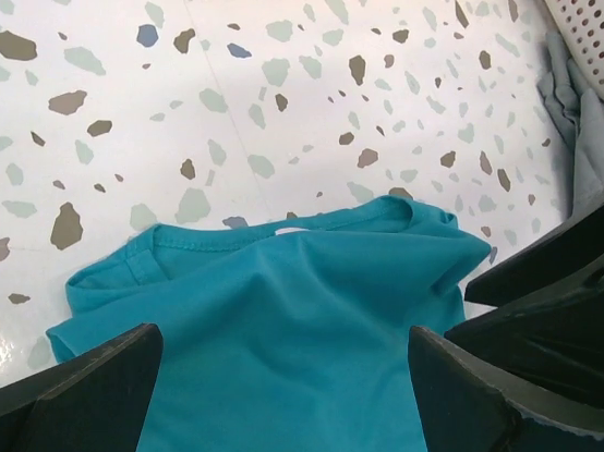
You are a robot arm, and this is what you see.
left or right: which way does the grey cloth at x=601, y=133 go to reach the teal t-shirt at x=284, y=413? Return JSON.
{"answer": "left"}
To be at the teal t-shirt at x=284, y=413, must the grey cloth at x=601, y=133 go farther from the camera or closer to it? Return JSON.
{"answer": "closer"}
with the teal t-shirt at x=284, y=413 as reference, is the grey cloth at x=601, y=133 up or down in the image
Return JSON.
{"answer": "up"}
